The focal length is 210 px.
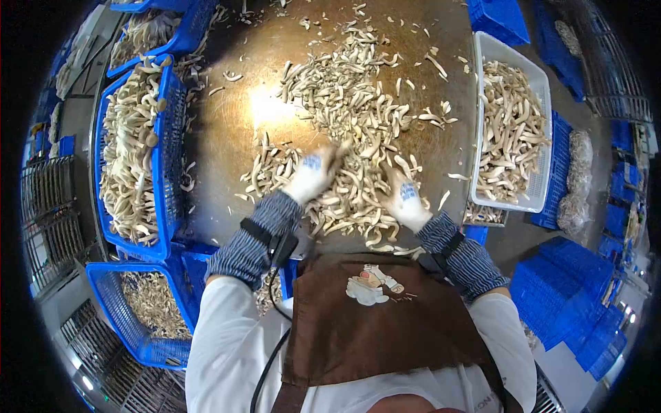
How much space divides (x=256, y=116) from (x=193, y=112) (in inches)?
9.17

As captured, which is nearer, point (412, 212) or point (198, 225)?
point (412, 212)

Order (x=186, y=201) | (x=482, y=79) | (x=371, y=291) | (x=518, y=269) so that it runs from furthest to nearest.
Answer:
(x=518, y=269) > (x=186, y=201) > (x=482, y=79) > (x=371, y=291)

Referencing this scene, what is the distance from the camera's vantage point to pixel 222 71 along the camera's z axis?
45.6 cm

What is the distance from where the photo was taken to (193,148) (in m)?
0.512

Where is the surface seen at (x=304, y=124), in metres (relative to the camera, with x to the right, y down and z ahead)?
(-0.098, -0.212, 0.508)

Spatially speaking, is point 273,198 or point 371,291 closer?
point 371,291

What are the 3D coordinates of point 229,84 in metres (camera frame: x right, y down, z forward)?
(-0.326, -0.353, 0.469)

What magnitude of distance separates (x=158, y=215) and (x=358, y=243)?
0.558 metres

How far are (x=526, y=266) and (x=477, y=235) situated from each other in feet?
3.028

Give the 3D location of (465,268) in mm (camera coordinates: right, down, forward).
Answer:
(246, 125, 355)

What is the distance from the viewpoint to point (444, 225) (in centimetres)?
40.7

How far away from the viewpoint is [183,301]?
1.742ft

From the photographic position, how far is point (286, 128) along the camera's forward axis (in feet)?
1.666

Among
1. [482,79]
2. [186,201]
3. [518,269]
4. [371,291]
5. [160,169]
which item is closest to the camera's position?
[371,291]

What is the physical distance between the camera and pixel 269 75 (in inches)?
18.49

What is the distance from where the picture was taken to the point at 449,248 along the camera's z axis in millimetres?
391

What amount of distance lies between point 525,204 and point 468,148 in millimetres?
374

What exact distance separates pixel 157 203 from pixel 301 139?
421 millimetres

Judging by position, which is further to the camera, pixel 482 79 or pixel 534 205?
pixel 534 205

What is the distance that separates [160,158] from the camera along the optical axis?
0.378 metres

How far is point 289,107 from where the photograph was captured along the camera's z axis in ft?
1.624

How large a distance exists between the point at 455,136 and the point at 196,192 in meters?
0.794
